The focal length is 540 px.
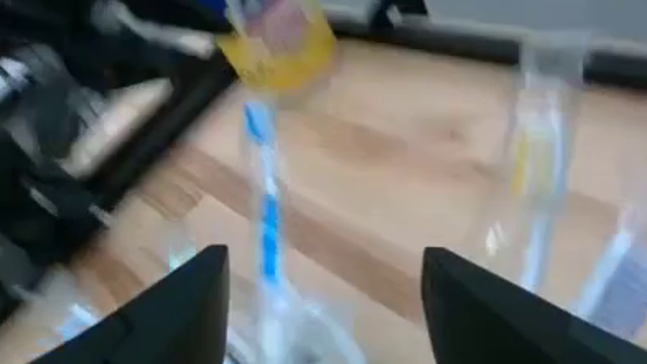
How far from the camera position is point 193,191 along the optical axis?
53.2 cm

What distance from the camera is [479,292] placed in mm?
84

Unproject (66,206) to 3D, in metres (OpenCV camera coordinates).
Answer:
(-0.273, 0.026, 0.542)

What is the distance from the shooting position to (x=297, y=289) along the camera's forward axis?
407 millimetres

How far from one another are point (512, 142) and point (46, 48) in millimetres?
327

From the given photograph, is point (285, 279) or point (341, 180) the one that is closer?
point (285, 279)

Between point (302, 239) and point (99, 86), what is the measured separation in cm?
20.5

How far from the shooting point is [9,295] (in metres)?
0.513

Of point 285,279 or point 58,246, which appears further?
point 58,246

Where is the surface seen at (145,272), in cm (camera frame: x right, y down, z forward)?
(-16.7, 8.5, 48.6)

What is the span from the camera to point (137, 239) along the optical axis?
520mm

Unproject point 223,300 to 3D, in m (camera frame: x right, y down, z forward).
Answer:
(-0.019, 0.022, 0.097)

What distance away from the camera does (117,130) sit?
0.674 metres

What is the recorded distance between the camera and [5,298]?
514mm

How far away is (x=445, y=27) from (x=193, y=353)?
48.0cm

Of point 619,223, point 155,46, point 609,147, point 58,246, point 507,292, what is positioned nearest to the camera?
point 507,292

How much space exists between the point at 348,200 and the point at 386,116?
93mm

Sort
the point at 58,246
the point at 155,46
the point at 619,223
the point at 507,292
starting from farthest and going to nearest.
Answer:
the point at 58,246, the point at 619,223, the point at 155,46, the point at 507,292

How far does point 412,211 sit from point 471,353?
0.328 meters

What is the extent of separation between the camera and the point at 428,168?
430 millimetres

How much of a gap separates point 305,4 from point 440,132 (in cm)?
18.2

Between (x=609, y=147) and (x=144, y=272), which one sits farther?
(x=144, y=272)

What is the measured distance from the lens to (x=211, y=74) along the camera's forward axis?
0.632m
